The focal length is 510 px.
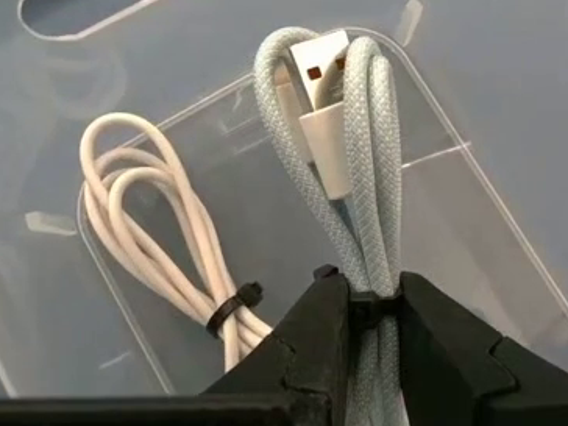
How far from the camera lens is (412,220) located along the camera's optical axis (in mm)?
179

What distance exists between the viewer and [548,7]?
18.9 cm

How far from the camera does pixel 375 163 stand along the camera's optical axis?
0.311ft

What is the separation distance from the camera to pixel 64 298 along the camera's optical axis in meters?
0.181

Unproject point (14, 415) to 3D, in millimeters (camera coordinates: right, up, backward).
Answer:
(-18, -14, -36)

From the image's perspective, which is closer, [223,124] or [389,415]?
[389,415]

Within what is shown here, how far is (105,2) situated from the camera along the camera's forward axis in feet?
0.653

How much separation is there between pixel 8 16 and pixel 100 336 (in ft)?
0.415

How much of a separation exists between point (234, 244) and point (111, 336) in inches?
2.05

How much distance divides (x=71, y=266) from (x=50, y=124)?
2.13 inches

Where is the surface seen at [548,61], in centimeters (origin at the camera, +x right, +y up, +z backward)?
(10.3, 5.9, -18.6)

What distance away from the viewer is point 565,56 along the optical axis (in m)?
0.186

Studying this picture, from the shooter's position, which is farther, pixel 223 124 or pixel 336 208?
pixel 223 124

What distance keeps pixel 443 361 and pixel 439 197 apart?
0.118 m

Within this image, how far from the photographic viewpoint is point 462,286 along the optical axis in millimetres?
172

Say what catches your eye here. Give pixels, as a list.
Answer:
- pale braided looped USB-C cable (345, 153)

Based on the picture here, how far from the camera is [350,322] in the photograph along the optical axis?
0.092 metres

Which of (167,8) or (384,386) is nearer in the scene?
(384,386)
